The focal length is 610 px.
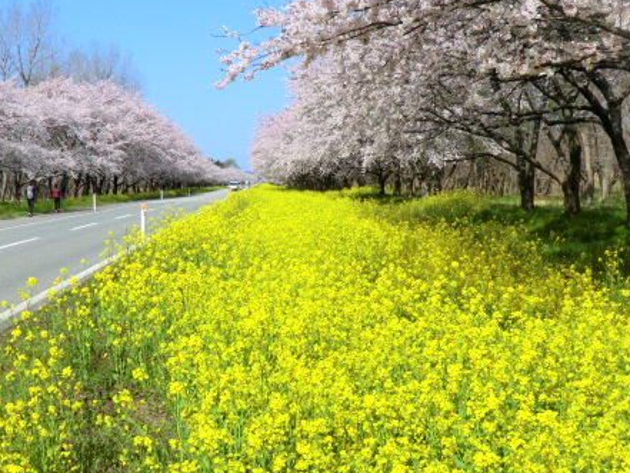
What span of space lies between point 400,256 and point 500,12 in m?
4.35

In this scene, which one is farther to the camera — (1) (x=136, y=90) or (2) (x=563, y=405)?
(1) (x=136, y=90)

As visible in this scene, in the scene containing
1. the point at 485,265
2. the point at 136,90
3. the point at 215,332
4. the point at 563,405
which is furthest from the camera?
the point at 136,90

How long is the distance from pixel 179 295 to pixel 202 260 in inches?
116

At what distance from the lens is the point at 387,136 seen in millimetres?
18197

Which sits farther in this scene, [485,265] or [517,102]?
[517,102]

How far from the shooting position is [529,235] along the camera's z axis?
13893mm

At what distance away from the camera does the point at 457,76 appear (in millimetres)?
12600

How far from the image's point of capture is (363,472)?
3.14 meters

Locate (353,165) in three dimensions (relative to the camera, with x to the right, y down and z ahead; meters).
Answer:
(2.41, -4.50, 38.28)

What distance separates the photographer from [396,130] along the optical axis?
749 inches

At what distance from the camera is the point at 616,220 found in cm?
1516

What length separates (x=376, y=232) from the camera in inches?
514

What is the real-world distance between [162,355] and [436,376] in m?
2.72

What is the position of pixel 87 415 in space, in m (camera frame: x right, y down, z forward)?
(-1.78, 1.40, 4.68)

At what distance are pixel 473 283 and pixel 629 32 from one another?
3517 millimetres

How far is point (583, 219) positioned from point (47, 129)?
40538mm

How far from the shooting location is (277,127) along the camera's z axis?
220 feet

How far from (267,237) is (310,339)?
635cm

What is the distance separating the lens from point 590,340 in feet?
18.7

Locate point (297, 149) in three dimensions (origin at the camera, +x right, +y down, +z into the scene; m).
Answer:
(-1.22, -6.10, 42.29)

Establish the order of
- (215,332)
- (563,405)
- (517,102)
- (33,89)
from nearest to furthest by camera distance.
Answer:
(563,405) < (215,332) < (517,102) < (33,89)

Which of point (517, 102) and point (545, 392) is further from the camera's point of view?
point (517, 102)
